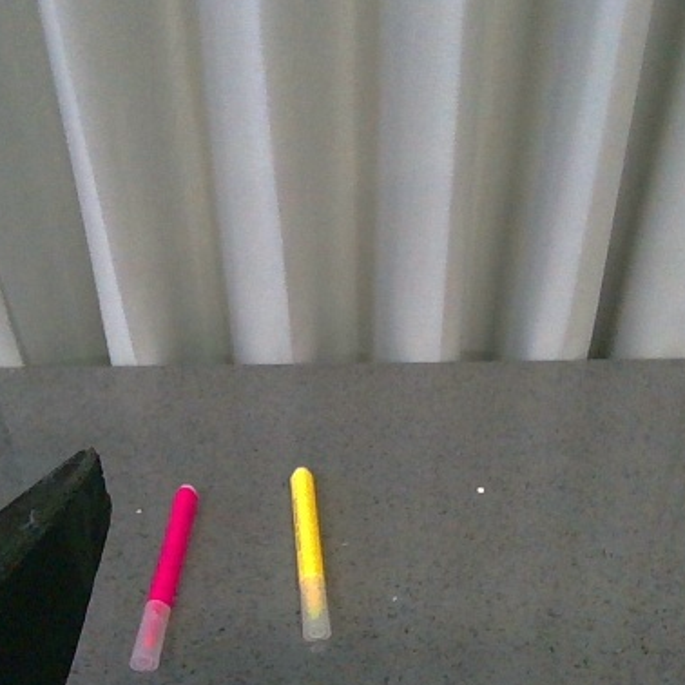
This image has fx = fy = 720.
In the wrist camera image, what side-to-side and up-down translation aligns the tool tip with the pink pen?
A: right: 11.0 centimetres; up: 28.9 centimetres B: left: 11.0 centimetres; down: 28.9 centimetres C: left: 11.0 centimetres; up: 28.9 centimetres D: right: 11.0 centimetres; down: 28.9 centimetres
-> B
Would the hand remain short of the pink pen following a 40 centimetres forward move along its axis?
A: Yes B: No
-> B
